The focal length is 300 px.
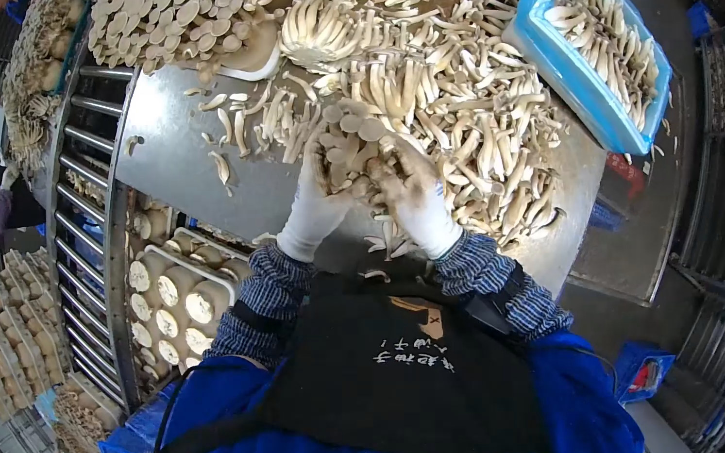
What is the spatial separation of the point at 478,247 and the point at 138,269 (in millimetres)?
1045

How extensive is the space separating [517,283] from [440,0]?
1.981 feet

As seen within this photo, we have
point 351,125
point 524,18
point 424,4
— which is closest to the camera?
point 351,125

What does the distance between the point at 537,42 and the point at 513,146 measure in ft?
0.695

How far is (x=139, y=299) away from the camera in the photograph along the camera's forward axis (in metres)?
0.854

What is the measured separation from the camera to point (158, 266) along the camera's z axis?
85.7 cm

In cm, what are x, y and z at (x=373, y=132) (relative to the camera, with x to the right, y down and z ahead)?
(1.1, -9.1, 28.1)

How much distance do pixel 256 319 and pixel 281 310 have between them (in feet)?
0.129

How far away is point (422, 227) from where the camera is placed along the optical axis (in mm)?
347

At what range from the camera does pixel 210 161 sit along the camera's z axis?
24.58 inches

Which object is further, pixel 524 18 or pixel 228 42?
pixel 524 18

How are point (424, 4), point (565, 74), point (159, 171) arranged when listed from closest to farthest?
1. point (565, 74)
2. point (424, 4)
3. point (159, 171)

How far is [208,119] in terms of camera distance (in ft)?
1.989

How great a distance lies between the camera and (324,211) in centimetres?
35.7

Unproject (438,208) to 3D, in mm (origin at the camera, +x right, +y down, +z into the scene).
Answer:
(89, -20, 340)

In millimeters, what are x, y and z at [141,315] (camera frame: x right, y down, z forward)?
(-820, 349, 850)

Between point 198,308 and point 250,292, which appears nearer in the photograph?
point 250,292

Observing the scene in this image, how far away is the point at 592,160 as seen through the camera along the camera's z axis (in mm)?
555

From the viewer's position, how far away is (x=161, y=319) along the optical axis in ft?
2.731

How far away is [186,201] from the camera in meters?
0.657

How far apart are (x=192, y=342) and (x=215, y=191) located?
21.77 inches

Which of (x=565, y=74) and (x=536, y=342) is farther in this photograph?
(x=565, y=74)

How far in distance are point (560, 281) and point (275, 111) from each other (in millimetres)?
784
